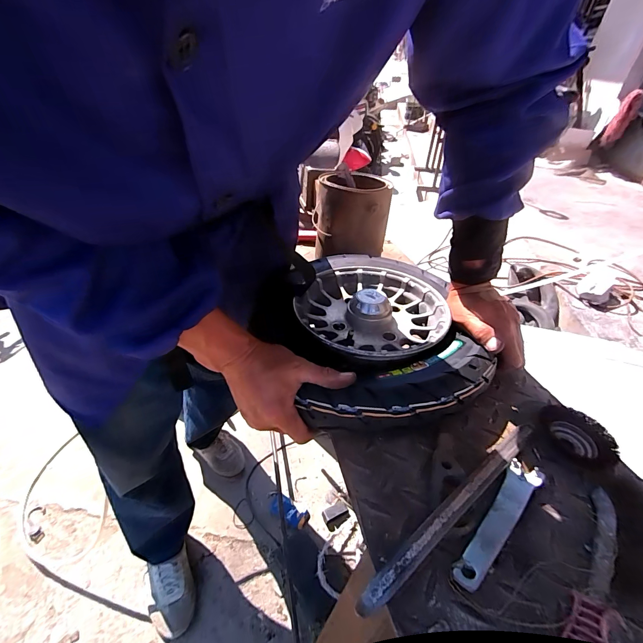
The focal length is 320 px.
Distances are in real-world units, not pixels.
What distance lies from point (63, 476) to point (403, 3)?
1324 mm

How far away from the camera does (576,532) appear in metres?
0.302

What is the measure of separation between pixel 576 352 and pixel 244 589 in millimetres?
1193

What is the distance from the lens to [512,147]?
328 millimetres

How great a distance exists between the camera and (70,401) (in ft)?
1.618

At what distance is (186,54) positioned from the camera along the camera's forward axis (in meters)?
0.152

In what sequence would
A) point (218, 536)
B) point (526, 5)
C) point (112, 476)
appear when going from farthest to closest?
point (218, 536)
point (112, 476)
point (526, 5)

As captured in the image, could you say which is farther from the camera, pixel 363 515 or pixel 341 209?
pixel 341 209

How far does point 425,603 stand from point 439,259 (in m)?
1.326

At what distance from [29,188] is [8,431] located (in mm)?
1315

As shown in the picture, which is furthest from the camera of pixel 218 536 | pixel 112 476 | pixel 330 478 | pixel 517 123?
pixel 330 478

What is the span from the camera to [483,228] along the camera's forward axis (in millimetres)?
407

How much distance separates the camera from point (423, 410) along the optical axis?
336mm

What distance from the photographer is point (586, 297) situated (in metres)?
1.099

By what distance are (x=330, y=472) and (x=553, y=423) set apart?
0.776 metres

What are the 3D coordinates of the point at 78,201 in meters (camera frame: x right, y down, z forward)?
(-0.150, -0.074, 0.199)

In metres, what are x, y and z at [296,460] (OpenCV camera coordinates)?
(-0.082, 0.455, 1.060)

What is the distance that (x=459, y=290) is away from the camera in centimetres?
44.5

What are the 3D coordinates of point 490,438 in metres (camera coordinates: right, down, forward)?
(0.200, 0.138, 0.382)

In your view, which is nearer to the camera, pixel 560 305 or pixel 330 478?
pixel 330 478

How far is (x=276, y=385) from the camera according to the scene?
0.345m

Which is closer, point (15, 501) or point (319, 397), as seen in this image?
point (319, 397)

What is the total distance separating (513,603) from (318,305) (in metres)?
0.377
